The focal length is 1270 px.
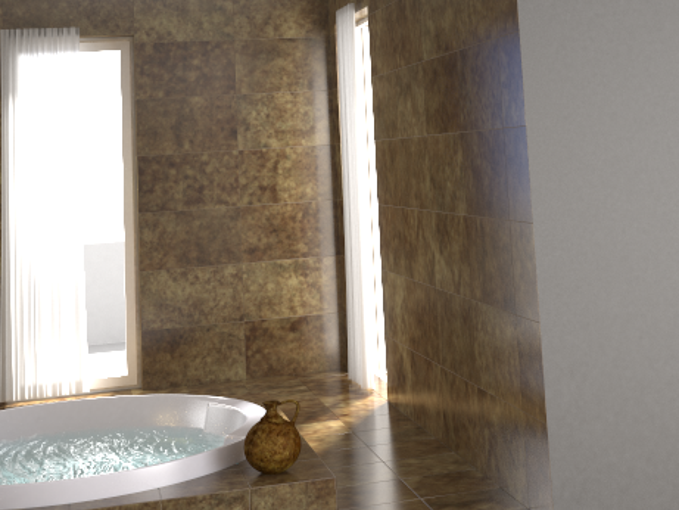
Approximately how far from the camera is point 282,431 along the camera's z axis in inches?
213

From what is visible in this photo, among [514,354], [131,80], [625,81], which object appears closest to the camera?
[625,81]

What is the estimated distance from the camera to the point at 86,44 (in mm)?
8242

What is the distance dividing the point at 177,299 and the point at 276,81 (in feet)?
4.90

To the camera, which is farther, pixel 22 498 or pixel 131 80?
pixel 131 80

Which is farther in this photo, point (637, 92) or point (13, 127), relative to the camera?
point (13, 127)

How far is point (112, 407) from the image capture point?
6943mm

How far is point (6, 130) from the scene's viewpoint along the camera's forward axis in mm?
8060

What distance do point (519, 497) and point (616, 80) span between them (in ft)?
5.42

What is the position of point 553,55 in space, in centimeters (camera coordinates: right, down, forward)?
(80, -74, 475)

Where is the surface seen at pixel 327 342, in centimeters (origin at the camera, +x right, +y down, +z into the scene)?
(-7, 53, 857)

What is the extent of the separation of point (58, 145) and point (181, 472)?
3276 millimetres

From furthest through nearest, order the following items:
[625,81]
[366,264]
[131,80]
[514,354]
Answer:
[131,80] > [366,264] > [514,354] > [625,81]

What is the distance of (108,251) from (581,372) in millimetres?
6587

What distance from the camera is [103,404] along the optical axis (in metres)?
6.96

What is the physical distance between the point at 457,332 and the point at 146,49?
3340 mm

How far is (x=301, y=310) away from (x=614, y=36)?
411cm

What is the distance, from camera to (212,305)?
841 cm

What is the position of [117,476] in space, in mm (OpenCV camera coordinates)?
(-843, 813, 5313)

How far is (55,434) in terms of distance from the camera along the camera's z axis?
6.85 meters

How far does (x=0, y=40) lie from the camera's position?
8019 mm

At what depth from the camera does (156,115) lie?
8.26m
